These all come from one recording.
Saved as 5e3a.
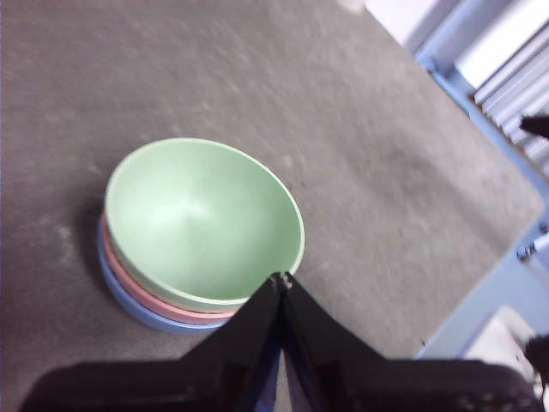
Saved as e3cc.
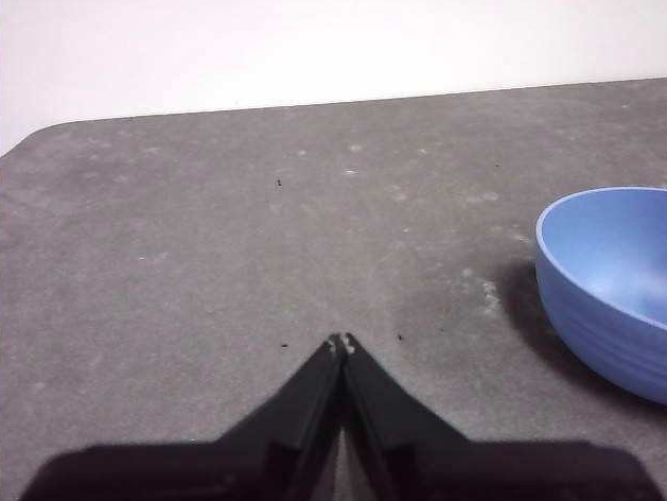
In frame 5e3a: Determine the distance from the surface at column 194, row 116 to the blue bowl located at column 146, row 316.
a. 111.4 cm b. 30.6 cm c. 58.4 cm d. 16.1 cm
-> b
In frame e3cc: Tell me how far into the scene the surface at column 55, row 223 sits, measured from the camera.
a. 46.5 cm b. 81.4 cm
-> a
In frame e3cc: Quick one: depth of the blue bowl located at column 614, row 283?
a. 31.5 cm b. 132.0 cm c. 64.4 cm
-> a
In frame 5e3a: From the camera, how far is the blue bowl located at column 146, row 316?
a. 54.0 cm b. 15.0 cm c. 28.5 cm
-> c
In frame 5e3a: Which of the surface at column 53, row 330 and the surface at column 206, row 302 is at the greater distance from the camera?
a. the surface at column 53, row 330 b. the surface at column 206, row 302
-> a
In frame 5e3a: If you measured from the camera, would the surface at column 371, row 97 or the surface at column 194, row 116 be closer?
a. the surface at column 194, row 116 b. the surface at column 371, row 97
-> a
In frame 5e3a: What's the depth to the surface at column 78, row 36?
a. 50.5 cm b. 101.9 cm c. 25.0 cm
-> a
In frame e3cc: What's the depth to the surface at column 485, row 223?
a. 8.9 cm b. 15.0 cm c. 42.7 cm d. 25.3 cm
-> c
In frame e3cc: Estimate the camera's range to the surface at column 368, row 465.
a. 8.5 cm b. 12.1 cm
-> a
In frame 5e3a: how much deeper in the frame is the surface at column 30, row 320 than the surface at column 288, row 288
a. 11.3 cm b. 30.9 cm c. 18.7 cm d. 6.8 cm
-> c
